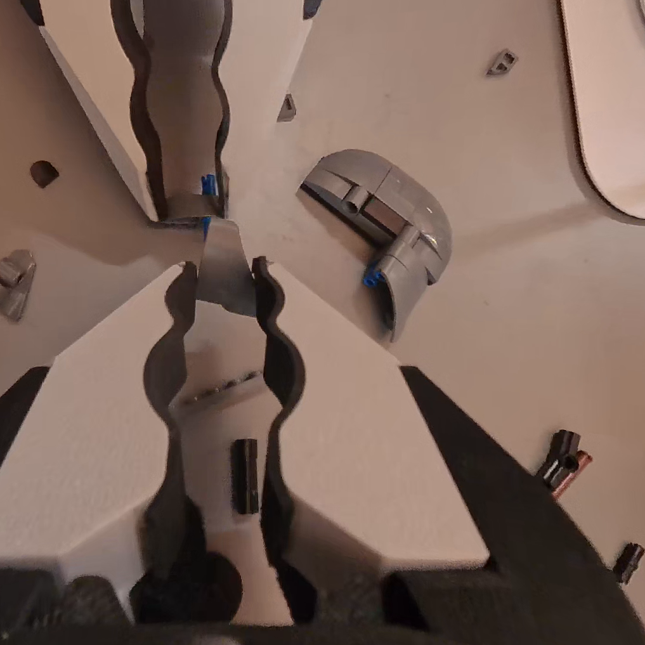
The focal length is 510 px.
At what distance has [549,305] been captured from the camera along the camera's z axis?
0.238 metres

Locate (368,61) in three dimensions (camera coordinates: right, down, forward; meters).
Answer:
(0.017, -0.113, 0.226)

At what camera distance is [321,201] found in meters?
0.206

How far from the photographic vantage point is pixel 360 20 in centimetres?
22.8

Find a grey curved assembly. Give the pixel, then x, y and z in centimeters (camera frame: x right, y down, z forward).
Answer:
[385,217], at (2.1, -4.0, 19.8)

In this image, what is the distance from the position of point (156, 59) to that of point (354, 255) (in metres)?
0.109

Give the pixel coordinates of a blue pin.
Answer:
[209,185]

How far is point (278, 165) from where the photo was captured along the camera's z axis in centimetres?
20.1

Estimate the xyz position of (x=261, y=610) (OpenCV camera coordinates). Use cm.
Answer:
(-2.2, 9.6, 17.1)

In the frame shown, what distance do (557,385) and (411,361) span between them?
0.216ft

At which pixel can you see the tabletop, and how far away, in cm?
(474,365), 21.9 cm

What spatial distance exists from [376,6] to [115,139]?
15.1cm

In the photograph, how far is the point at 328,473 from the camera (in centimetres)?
7.6

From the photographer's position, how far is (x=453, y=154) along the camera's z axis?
0.234m

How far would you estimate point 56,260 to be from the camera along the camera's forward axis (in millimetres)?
162

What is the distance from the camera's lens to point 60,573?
0.190ft

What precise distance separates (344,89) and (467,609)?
204 millimetres
